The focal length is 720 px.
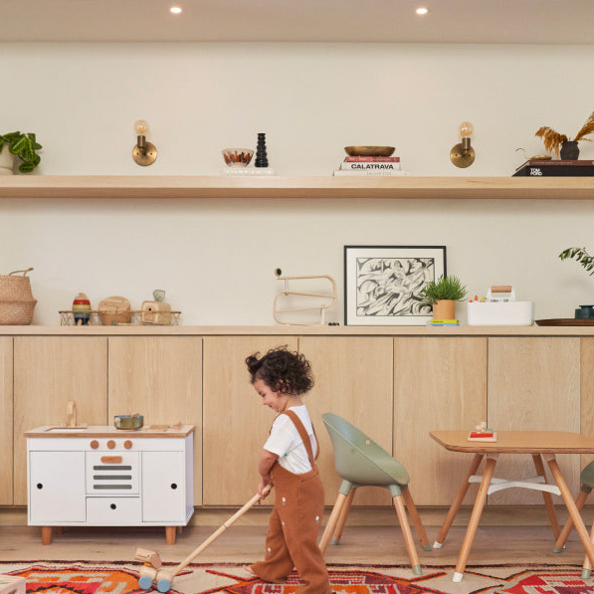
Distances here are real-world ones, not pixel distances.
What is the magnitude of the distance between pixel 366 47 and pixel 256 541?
9.65 feet

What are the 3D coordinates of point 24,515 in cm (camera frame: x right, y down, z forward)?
(-147, 118, 379)

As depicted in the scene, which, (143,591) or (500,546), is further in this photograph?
(500,546)

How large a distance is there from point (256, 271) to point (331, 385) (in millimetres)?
930

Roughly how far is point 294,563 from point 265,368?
808mm

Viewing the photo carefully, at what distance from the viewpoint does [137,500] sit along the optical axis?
11.3 feet

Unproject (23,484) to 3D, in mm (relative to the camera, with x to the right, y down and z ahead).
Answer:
(-1450, 991, 3722)

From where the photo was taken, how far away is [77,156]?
434 cm

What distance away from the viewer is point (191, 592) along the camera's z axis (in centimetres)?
270

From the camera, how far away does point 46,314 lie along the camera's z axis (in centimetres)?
428

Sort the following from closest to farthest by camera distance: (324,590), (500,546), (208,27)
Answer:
1. (324,590)
2. (500,546)
3. (208,27)

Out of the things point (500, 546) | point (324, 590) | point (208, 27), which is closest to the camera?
point (324, 590)

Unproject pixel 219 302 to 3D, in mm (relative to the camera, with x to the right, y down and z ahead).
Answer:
(-468, 37, 4317)

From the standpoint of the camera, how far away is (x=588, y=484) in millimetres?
3153

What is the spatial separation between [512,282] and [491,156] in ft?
2.53

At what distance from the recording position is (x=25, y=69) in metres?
4.36

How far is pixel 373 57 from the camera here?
4.43 m

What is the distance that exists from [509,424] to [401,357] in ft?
2.22

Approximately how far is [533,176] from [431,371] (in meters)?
1.25

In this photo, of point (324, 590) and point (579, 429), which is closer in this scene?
point (324, 590)

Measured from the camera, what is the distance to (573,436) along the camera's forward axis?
3.23 m

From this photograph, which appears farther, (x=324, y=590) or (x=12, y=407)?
(x=12, y=407)

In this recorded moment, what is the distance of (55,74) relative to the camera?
4366mm
